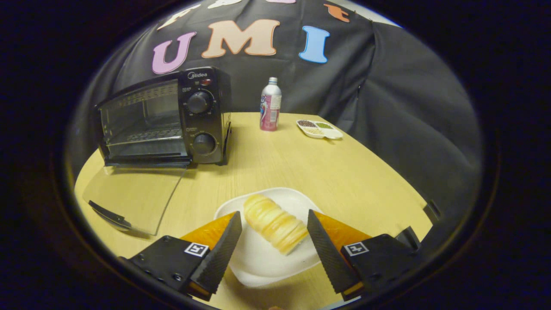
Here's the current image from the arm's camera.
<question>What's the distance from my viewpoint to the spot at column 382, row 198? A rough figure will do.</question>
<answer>9 in.</answer>
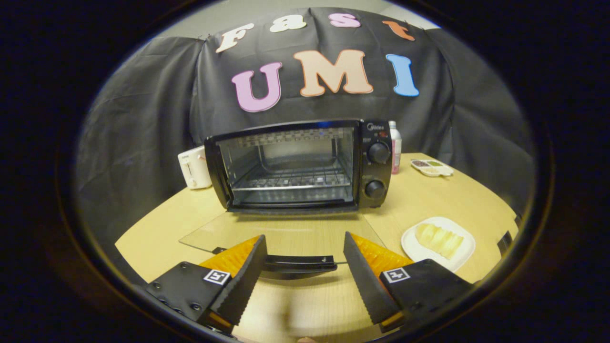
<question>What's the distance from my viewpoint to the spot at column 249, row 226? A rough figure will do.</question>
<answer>12 in.</answer>
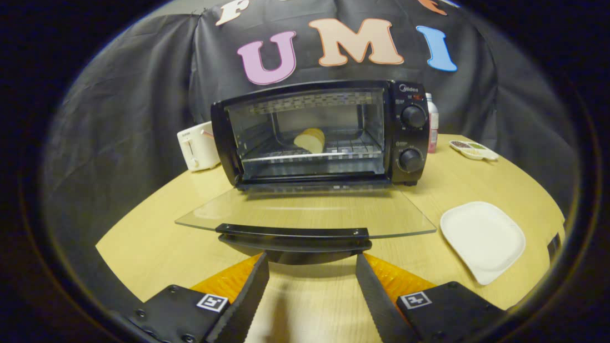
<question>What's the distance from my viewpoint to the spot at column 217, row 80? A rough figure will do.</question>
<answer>29 in.</answer>
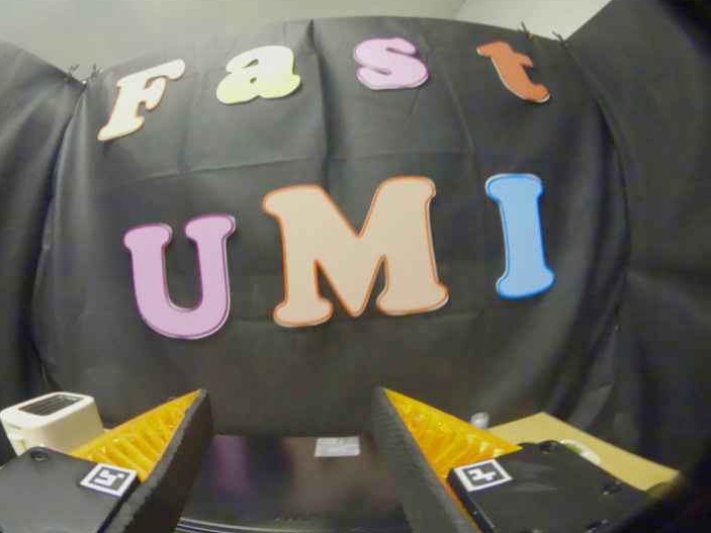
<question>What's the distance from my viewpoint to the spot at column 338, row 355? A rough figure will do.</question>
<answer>25 in.</answer>
